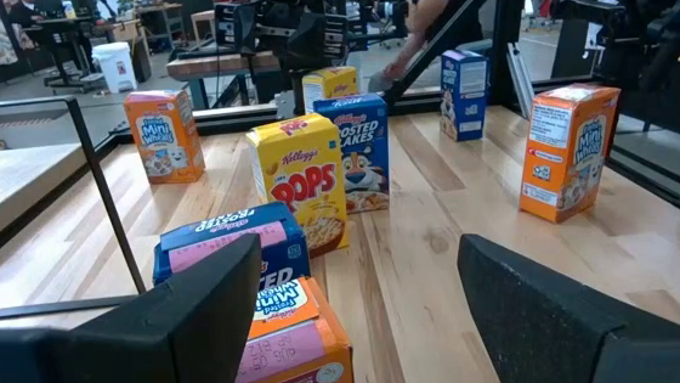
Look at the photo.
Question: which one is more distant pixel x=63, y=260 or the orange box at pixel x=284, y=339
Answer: Pixel x=63, y=260

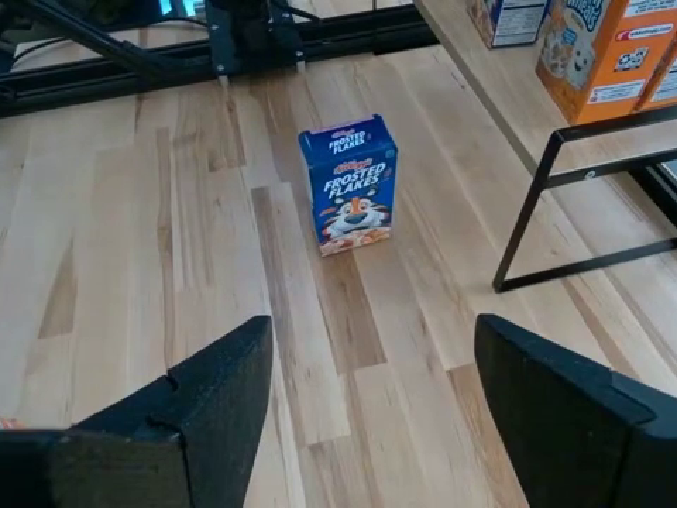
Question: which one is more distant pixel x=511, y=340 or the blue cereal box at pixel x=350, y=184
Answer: The blue cereal box at pixel x=350, y=184

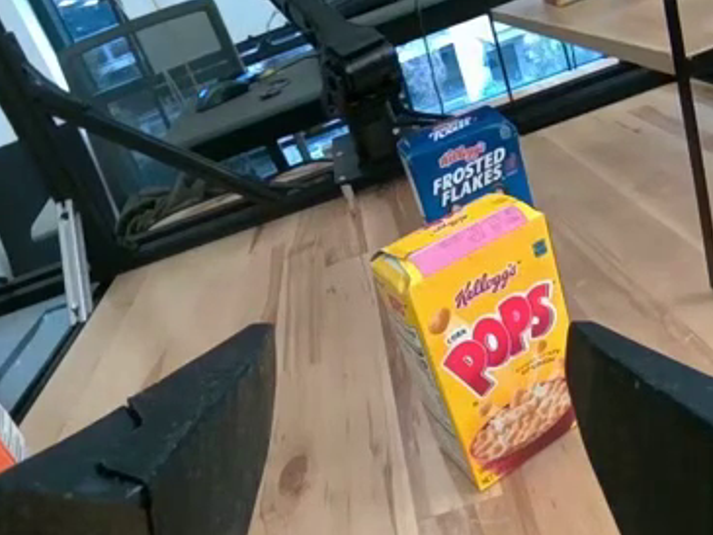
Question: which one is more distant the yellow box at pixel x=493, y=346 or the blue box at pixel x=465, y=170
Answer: The blue box

